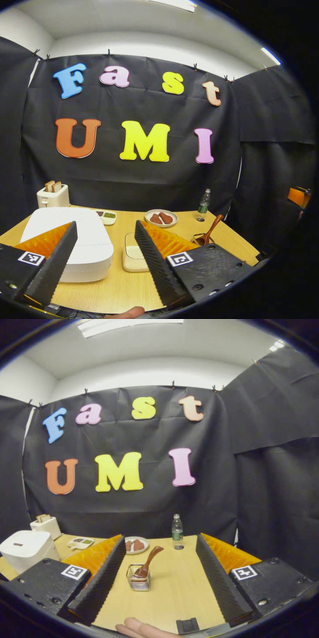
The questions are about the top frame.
Tell me the distance from the camera to the spot at pixel 208,102. Use cm. No need to be exact.
=> 102 centimetres
Would you say the spot at pixel 90,86 lies more than 140 centimetres from where the camera is? Return a boolean.
=> false
Of the spot at pixel 49,258 and the spot at pixel 173,179, which has the smaller depth?
=> the spot at pixel 49,258
Does the camera see the spot at pixel 226,123 at a greater distance than the spot at pixel 25,127? Return a boolean.
=> true
Distance from the spot at pixel 49,258 to the spot at pixel 173,179, in cm? No need to be exact.
=> 93 centimetres
What's the z-distance of the spot at pixel 158,221 from the camera, in cm? No need to be exact.
=> 68 centimetres
